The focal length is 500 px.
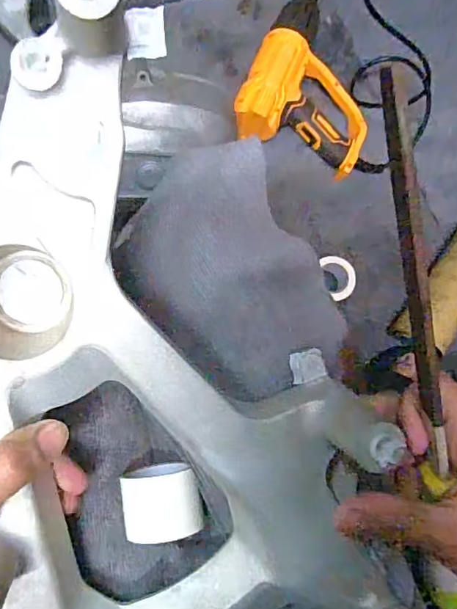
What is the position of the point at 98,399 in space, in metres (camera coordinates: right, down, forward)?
(-0.080, 0.058, 0.297)

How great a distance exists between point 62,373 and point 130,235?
0.11 meters

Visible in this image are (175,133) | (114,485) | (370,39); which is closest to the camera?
(114,485)

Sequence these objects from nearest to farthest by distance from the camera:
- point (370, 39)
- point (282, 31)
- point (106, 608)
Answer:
point (106, 608) → point (282, 31) → point (370, 39)

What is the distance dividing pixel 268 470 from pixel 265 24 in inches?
29.76

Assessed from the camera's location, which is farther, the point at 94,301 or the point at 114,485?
the point at 114,485

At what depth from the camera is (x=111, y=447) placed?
30.0 cm

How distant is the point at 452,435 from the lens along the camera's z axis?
0.835 feet

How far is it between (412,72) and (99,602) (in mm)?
759

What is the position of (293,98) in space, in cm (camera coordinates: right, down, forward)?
(9.2, -29.7, 73.3)

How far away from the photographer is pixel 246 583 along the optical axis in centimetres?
27.4

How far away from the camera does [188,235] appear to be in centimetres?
29.9

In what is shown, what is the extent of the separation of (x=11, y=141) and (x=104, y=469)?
192 mm

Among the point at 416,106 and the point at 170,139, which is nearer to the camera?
the point at 170,139

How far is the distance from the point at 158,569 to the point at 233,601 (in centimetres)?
5.6

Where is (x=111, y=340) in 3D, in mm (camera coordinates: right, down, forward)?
(-56, 17, 233)

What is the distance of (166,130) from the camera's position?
1.864ft

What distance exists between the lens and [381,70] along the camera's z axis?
751 mm

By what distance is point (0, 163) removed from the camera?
0.21 metres

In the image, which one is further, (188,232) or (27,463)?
(188,232)

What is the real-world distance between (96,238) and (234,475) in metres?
0.14

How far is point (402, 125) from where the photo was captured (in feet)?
2.48

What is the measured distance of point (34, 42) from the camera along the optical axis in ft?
0.66
